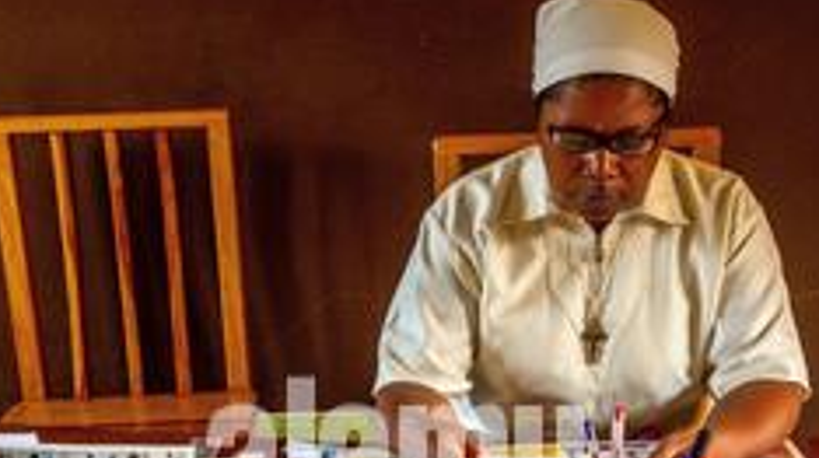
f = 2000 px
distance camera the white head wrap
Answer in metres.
2.34
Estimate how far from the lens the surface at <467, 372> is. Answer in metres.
2.70
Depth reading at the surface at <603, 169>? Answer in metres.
2.42
